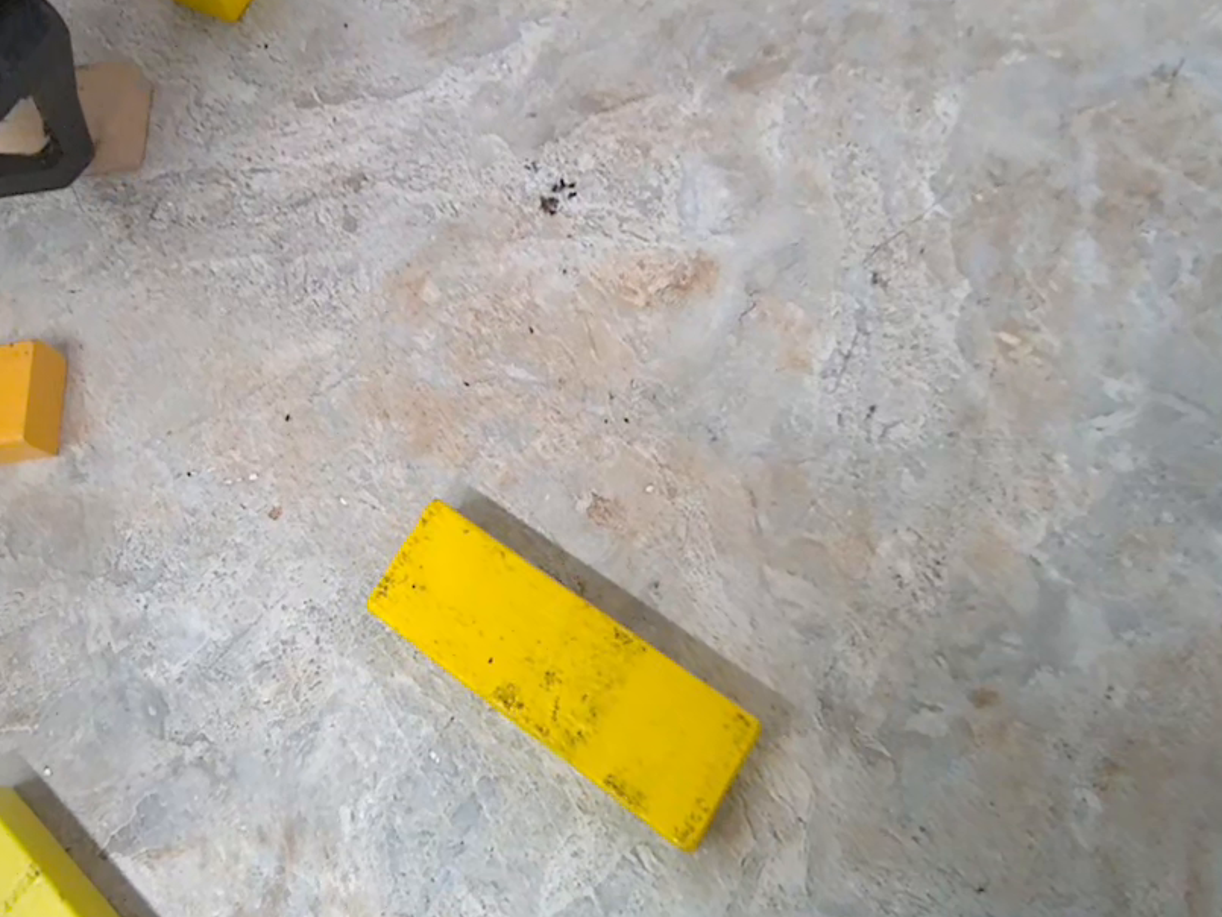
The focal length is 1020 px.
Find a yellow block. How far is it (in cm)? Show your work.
Pixel: (658, 740)
Edge pixels: (394, 561), (726, 789)
Apparent span = √((726 − 394)² + (789 − 561)²) = 403 px
Real span ≈ 9.0 cm
Depth = focal length × real span ÷ apparent span = 1020 × 9.0 ÷ 403 = 22.8 cm
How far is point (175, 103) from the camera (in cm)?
33.2
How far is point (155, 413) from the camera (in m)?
0.295
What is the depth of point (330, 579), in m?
0.266
